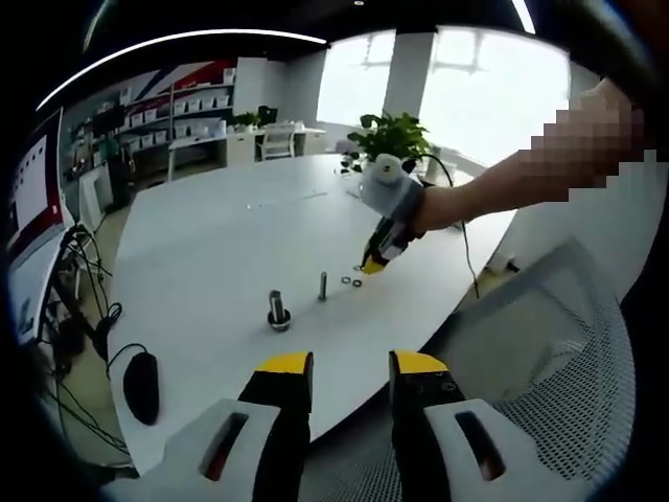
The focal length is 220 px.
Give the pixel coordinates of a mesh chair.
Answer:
(564, 357)

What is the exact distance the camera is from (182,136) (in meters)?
2.90

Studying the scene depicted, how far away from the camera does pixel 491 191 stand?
0.751ft

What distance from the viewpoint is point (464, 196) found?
0.830 ft

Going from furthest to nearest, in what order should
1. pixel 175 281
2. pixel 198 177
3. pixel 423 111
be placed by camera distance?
1. pixel 423 111
2. pixel 198 177
3. pixel 175 281

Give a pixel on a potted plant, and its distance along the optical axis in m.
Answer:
[392,136], 0.901 m

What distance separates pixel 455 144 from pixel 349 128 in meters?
1.88

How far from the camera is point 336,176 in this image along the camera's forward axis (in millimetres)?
1065

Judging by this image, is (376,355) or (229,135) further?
(229,135)

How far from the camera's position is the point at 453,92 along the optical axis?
5.892 feet

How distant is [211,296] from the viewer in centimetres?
34.4

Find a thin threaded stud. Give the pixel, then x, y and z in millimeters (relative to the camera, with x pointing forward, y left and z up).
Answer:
(322, 284), at (378, 36, -57)

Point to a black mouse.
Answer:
[141, 385]

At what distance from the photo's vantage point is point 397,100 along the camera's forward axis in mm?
2385

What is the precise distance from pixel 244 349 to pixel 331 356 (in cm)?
13.1

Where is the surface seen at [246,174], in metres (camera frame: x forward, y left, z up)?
(0.981, 0.489, 0.393)

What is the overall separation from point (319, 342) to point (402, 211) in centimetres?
22.4

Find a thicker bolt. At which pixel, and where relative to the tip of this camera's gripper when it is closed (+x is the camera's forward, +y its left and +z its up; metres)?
(277, 311), offset (0.181, 0.094, -0.036)

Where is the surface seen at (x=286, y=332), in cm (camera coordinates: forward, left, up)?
(31.8, 8.7, -12.4)

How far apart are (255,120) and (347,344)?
3.40 meters

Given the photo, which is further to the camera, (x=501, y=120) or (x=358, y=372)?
(x=501, y=120)

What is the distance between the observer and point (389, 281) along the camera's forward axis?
1.473 ft
